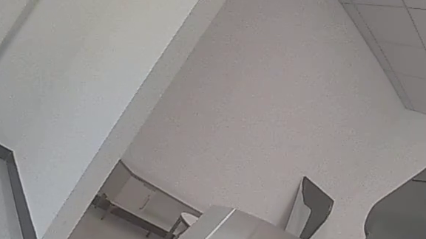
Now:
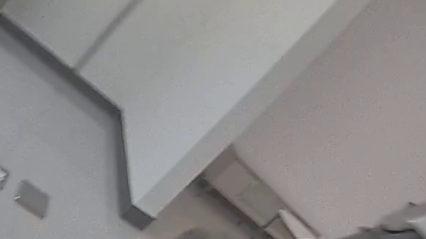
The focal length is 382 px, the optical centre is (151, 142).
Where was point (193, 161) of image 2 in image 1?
[86, 187]
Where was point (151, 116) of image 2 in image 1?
[39, 152]
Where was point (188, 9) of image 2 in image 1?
[58, 42]
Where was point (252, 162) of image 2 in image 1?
[146, 175]
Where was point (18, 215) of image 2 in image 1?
out of view
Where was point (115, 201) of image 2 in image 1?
out of view
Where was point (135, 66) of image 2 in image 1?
[17, 104]
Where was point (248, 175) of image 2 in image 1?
[146, 187]
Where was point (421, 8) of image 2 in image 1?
[278, 2]
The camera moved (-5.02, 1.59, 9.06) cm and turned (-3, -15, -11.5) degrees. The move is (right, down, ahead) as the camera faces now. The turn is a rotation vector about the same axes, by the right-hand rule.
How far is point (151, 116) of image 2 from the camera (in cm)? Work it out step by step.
Same point in image 1: (39, 152)
Lens distortion: small
Corrected for the turn = (39, 152) rotated by (3, 15, 11.5) degrees = (144, 120)
Parallax in x = 144 - 151 = -7 px, too small to triangulate
Depth by eye ≈ 218.9 cm
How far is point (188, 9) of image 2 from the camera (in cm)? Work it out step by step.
Same point in image 1: (58, 42)
Lens distortion: too large to triangulate
Depth by eye ≈ 248.5 cm
